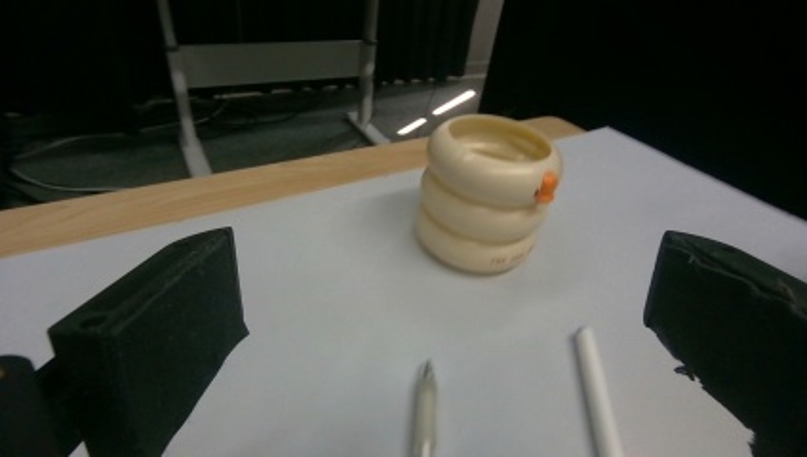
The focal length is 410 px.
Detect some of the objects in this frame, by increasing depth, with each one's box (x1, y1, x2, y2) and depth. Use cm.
1. white pen: [575, 326, 622, 457]; 24.0 cm
2. white pen: [413, 362, 438, 457]; 24.1 cm
3. cream ribbed cup: [415, 114, 561, 274]; 28.1 cm

